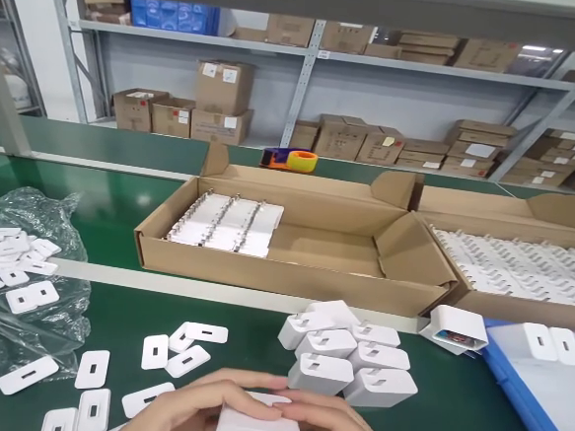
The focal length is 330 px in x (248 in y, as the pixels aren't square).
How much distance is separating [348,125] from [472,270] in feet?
9.437

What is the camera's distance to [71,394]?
0.805 ft

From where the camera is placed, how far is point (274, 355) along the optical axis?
1.141ft

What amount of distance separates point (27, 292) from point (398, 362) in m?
0.436

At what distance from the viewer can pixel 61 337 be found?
301 millimetres

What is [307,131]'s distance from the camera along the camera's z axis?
3.094 meters

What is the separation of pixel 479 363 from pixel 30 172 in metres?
1.071

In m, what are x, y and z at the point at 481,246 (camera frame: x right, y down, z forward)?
(0.327, 0.076, 0.621)

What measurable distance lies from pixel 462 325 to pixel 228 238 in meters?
0.328

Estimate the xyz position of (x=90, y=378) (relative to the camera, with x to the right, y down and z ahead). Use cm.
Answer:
(-18.8, 20.6, 26.3)

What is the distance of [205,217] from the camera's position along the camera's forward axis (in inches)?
20.93

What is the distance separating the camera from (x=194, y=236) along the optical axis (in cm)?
46.3

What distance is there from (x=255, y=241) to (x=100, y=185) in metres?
5.332

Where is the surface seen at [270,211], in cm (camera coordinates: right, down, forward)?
(-3.3, -0.9, 60.0)

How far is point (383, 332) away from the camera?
347 mm

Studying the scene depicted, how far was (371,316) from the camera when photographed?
43.9 cm

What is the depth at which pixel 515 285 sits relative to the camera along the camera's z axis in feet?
1.741
